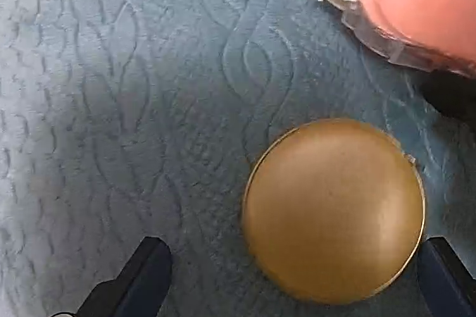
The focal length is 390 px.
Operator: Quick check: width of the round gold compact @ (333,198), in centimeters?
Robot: roughly 5.3 cm
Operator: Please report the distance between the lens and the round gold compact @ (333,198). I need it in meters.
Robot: 0.105 m.
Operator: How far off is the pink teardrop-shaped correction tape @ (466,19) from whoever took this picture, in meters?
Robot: 0.110 m from the camera.
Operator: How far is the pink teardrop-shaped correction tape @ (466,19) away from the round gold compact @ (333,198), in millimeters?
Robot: About 70 mm, straight-line.
